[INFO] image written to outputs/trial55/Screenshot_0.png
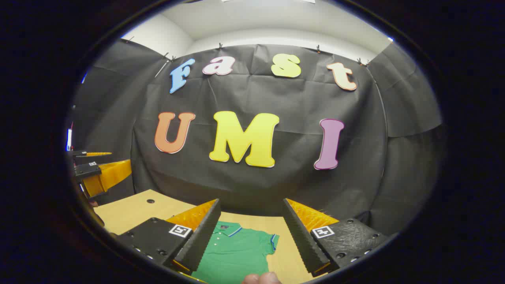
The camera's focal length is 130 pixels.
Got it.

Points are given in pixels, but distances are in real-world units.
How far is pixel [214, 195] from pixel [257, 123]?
48.6 cm
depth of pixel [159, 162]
70.6 cm
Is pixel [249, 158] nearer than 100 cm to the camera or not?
Yes
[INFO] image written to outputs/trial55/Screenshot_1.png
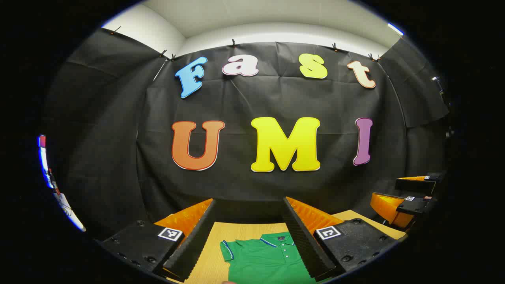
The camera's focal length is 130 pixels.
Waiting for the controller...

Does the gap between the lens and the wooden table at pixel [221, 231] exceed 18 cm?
Yes
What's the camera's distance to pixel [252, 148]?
48.0 cm
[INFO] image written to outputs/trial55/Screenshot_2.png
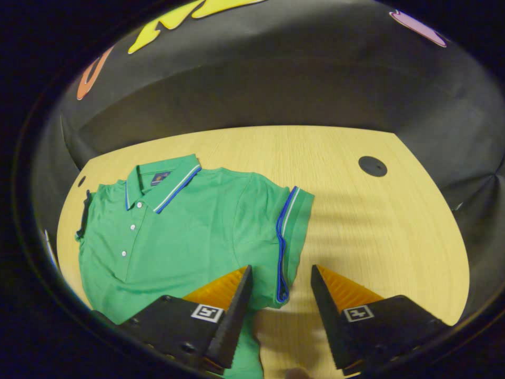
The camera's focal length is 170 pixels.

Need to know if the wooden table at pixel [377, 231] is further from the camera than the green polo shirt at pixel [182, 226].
No
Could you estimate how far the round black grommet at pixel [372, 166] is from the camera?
22.5 cm
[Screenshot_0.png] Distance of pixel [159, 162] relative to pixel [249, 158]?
59.9 cm
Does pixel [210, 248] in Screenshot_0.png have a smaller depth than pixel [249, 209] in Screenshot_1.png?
Yes
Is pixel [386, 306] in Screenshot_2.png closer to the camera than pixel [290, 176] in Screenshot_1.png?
Yes
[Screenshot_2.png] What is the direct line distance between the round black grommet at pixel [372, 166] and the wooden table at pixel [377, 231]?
13.1 cm
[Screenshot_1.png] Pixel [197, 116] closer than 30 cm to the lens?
No
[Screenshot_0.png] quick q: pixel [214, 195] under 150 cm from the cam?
Yes
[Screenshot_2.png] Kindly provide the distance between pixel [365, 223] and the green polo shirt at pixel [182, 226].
21.9 cm
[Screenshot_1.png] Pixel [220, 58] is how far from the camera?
48.4 cm
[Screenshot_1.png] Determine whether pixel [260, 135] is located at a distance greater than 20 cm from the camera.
Yes
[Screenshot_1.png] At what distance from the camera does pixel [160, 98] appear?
47.3 cm
